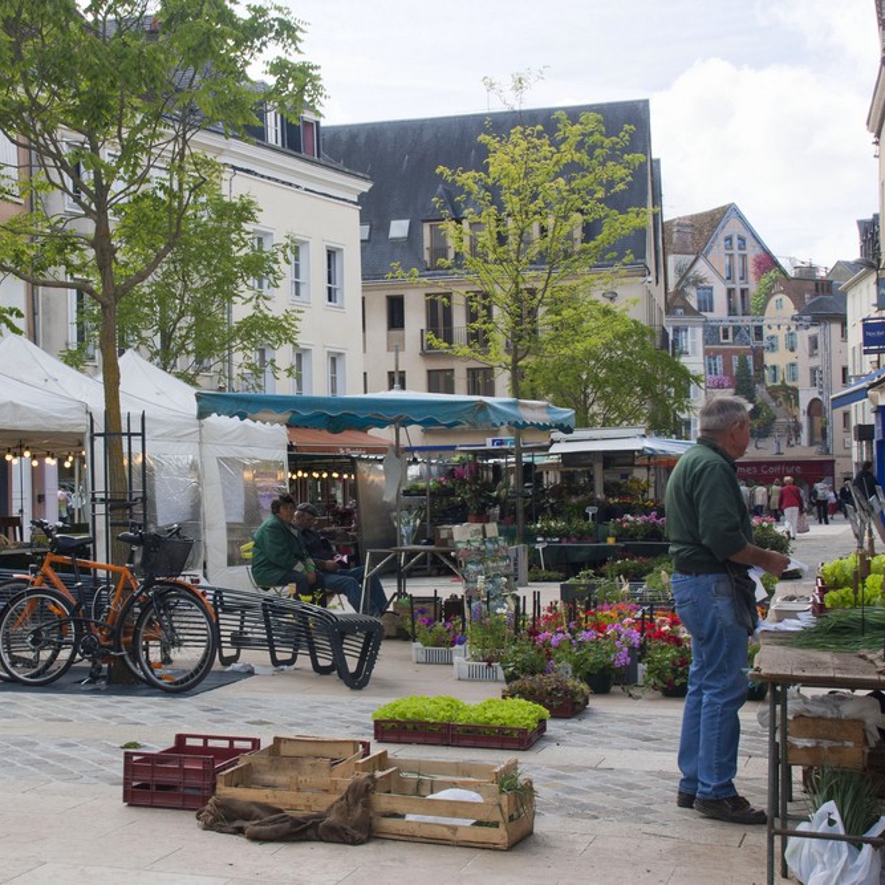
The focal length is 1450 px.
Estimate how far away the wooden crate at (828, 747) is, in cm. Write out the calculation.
Edges: (786, 743), (871, 748)
Physical size ≈ 35.3 cm
Size in the image = √((871 − 786)² + (748 − 743)²) = 85 px
Distance = focal length × physical size / size in the image = 1450 × 35.3 / 85 = 602.2 cm
